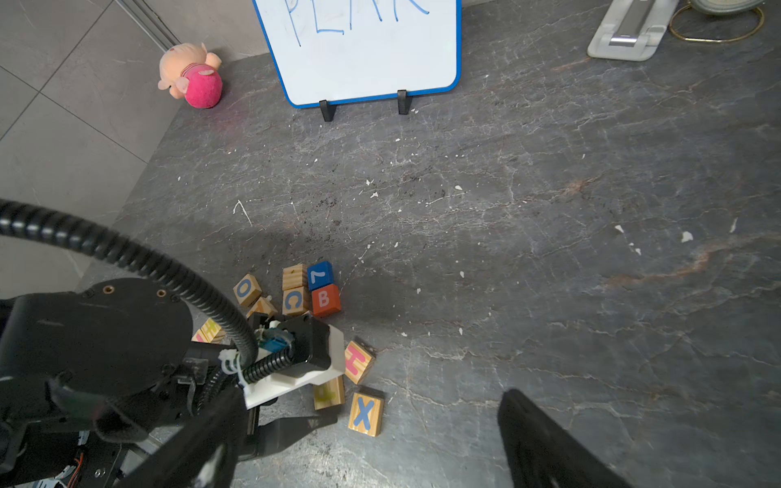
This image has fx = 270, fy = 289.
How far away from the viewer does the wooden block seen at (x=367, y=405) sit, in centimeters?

27.0 cm

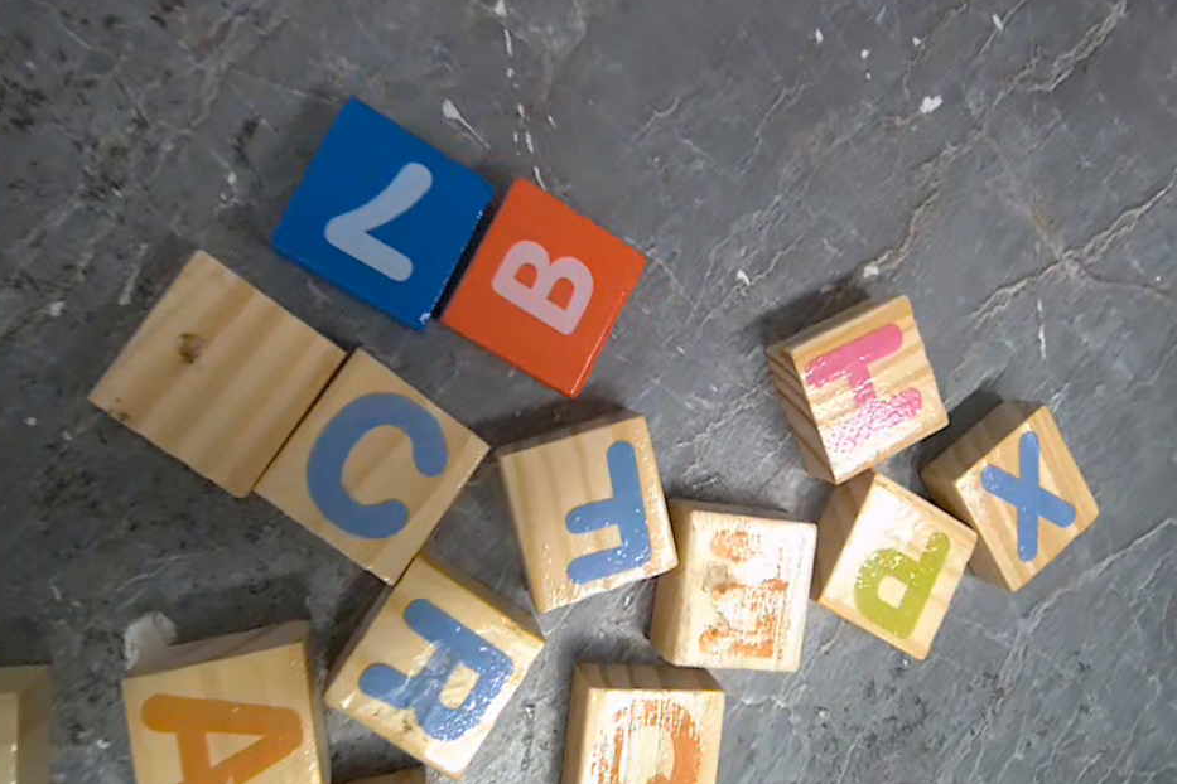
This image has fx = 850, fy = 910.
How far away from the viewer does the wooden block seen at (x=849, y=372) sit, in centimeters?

17.9 cm

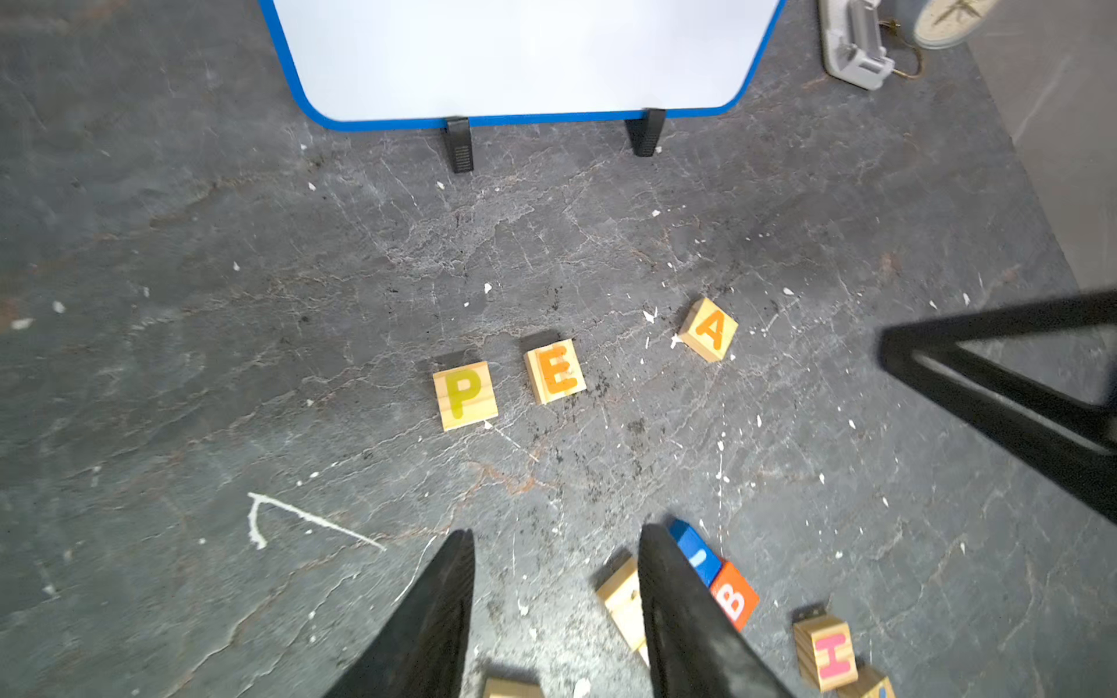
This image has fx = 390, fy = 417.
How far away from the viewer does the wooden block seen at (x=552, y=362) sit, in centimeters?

22.9 cm

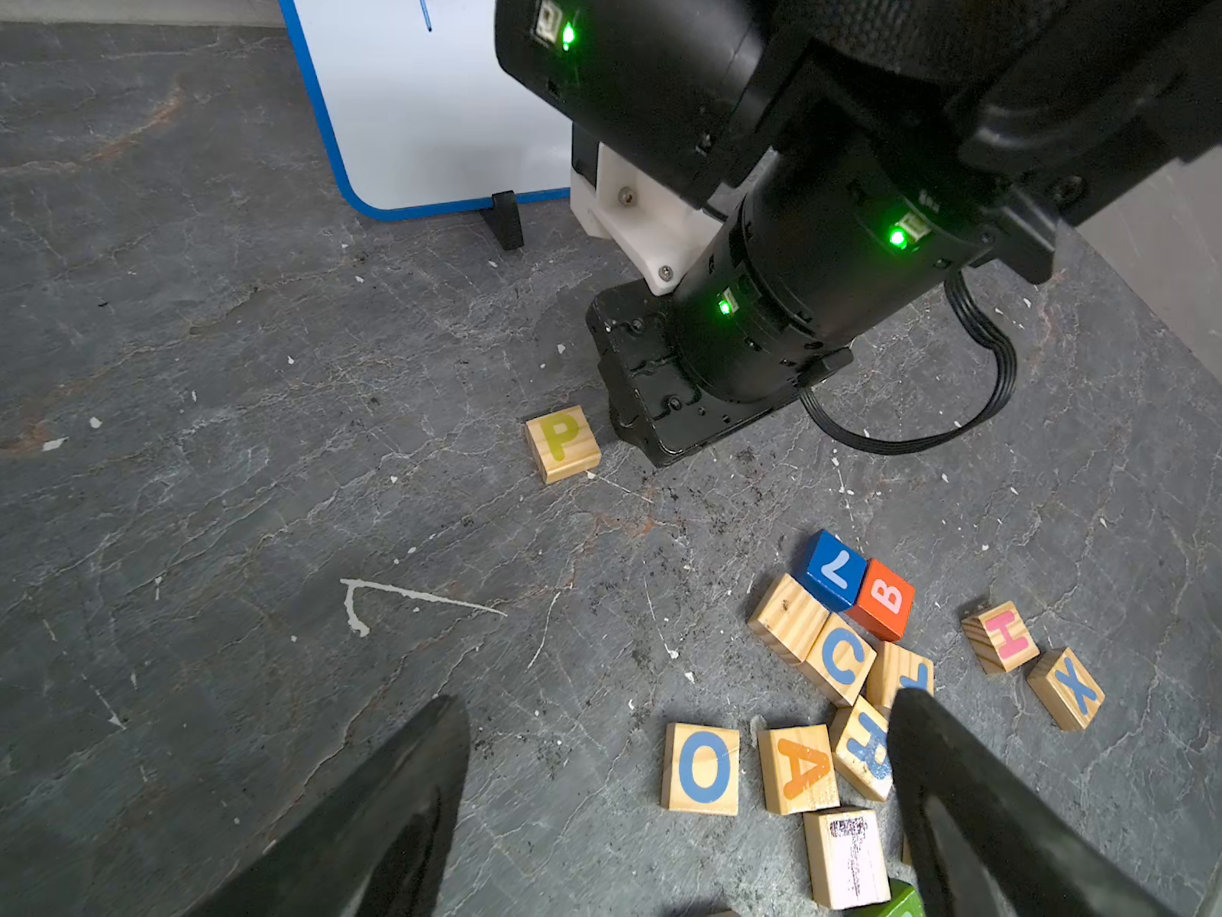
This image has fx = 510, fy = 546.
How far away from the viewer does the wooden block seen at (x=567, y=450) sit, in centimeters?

25.9 cm

